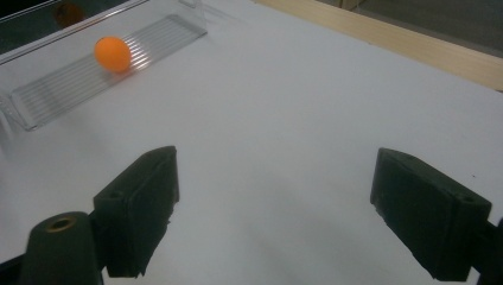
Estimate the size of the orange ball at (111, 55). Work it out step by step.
Real size ≈ 3.8 cm
Edge pixels: (102, 65), (124, 42)
Apparent size = √((124 - 102)² + (65 - 42)²) = 32 px
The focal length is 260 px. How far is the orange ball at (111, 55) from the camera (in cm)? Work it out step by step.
Depth = focal length × real size / apparent size = 260 × 3.8 / 32 = 30.9 cm
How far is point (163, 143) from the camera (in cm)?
25.1
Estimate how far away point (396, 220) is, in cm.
8.2
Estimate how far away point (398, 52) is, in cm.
33.6
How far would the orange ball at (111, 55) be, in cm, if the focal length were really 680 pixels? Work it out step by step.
Depth = focal length × real size / apparent size = 680 × 3.8 / 32 = 80.8 cm
